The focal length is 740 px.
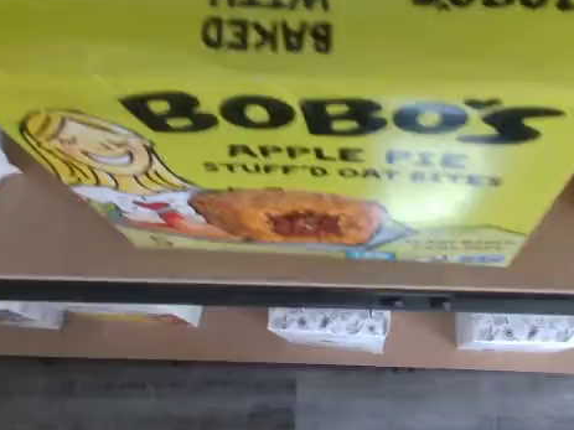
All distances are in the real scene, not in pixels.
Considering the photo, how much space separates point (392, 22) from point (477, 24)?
0.72 inches

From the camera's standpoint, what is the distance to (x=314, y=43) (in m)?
0.16

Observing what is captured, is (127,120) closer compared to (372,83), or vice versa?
(372,83)

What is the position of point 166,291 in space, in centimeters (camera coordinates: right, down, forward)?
(-5.4, 3.4, 33.9)

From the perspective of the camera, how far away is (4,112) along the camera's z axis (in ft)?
0.64

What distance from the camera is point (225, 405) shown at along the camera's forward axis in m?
1.01

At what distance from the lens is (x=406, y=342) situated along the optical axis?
0.93m

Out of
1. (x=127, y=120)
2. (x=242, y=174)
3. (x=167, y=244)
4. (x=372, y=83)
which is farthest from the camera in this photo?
(x=167, y=244)

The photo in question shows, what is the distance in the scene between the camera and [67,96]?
18.2 cm

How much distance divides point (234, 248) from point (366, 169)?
0.10m

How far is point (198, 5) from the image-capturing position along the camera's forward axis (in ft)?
0.55

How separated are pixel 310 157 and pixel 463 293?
0.13 m

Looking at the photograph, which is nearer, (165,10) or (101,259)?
(165,10)

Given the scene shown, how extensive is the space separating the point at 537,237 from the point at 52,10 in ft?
0.67

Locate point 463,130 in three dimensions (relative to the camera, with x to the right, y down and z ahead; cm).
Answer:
(4.3, -2.1, 18.1)

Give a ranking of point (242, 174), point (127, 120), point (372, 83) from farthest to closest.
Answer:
point (242, 174)
point (127, 120)
point (372, 83)

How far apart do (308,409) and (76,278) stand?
72.0 cm

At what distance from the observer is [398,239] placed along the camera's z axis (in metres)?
0.27

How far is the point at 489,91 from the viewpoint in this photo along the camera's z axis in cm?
16.1

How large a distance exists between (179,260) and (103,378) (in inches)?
30.71

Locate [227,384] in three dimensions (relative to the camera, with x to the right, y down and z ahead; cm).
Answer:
(-8.0, 22.9, 101.3)

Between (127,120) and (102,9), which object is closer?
(102,9)

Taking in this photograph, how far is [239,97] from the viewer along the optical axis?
175mm
